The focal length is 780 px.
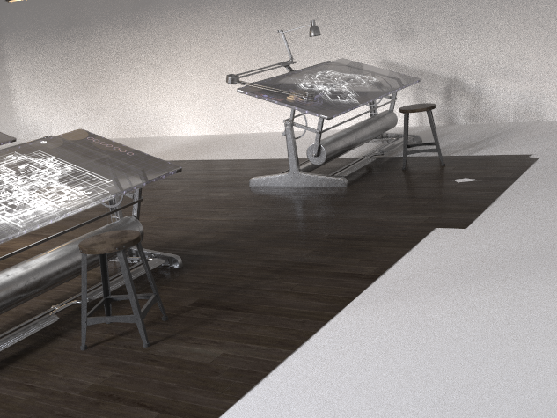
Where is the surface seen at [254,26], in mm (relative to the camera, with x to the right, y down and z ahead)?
(-296, -2281, 9620)

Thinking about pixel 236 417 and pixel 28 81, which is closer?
pixel 236 417

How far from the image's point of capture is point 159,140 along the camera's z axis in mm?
10592

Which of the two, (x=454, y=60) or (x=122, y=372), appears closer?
(x=122, y=372)

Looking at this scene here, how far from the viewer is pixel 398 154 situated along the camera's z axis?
755 cm

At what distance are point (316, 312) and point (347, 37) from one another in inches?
221

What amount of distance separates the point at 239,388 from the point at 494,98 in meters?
5.91

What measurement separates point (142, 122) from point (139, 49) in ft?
3.43

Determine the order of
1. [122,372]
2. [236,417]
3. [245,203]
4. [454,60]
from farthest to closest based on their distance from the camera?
[454,60] → [245,203] → [122,372] → [236,417]

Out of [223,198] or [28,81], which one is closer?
[223,198]

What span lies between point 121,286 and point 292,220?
147 centimetres

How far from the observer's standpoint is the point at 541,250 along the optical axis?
14.7 ft

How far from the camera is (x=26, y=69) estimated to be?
1197cm

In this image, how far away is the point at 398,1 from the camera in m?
8.58

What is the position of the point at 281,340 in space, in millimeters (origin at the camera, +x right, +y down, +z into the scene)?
(11, 621, 3779)

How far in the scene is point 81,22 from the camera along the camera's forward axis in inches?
437

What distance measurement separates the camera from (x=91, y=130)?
1160cm

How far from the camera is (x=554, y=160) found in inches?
255

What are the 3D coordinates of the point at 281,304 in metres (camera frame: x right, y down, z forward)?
(0.01, 0.50, 4.22)

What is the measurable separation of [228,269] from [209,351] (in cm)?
117

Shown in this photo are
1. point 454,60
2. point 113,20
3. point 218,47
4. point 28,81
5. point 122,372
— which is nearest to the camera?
point 122,372

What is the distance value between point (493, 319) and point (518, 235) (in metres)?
1.23

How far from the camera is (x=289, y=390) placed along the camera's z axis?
130 inches
